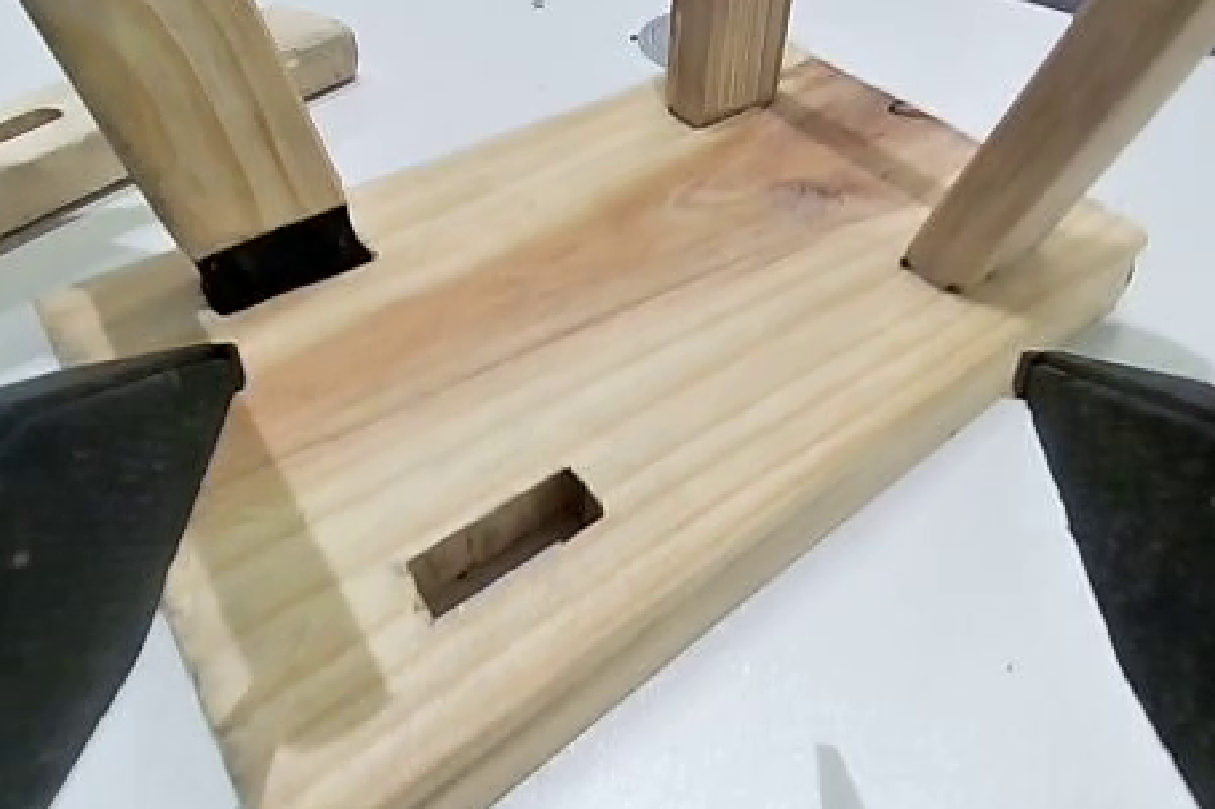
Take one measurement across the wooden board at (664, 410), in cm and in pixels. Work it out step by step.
True size ≈ 23.0 cm
Opposite edges: (169, 615), (1122, 222)
Size in pixels = √((1122 - 169)² + (615 - 222)²) = 1031 px
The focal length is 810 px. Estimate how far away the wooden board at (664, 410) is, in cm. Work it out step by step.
Distance from the camera = focal length · true size / size in pixels = 810 · 23.0 / 1031 = 18.1 cm
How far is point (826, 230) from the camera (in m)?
0.209
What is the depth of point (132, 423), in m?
0.079
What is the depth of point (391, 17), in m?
0.338
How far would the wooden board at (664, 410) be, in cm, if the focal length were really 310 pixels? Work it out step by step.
Distance from the camera = focal length · true size / size in pixels = 310 · 23.0 / 1031 = 6.9 cm
